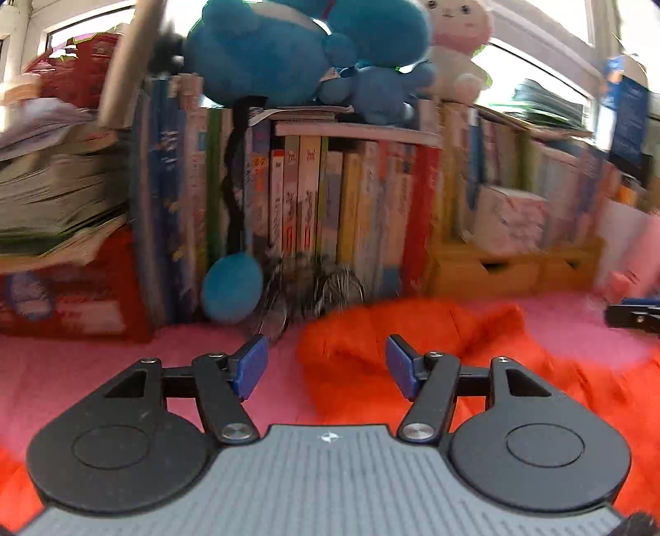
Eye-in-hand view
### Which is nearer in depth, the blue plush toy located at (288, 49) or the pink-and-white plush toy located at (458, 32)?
the blue plush toy

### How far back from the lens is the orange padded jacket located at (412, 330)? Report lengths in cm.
about 32.4 cm

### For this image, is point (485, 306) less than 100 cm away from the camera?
yes

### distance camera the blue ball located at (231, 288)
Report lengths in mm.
about 316 mm

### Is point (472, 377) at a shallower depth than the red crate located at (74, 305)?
yes

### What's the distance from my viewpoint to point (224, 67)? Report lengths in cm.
about 25.1 cm

